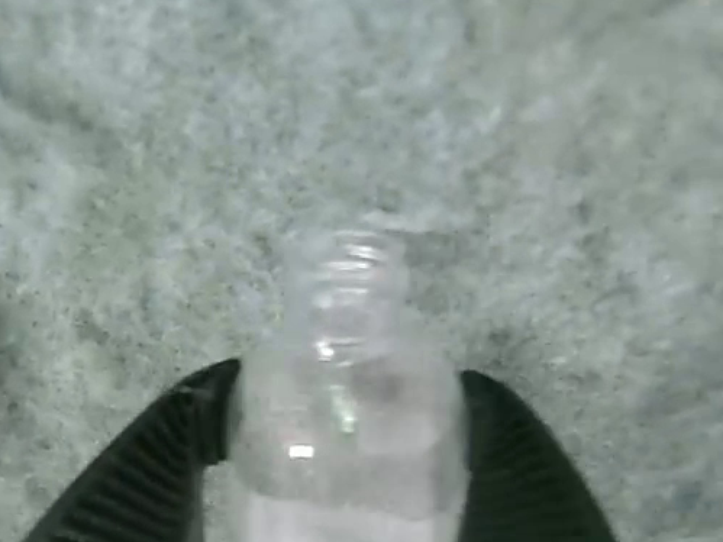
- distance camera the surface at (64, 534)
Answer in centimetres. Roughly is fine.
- Close to 8 cm.
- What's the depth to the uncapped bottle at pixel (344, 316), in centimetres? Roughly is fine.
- The depth is 12 cm.
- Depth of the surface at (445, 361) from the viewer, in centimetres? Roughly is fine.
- The camera is 13 cm from the surface at (445, 361).
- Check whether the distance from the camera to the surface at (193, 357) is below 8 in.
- Yes
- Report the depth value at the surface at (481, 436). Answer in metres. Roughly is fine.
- I'd say 0.11 m.
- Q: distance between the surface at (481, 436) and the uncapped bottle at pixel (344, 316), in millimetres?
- About 32 mm, straight-line.
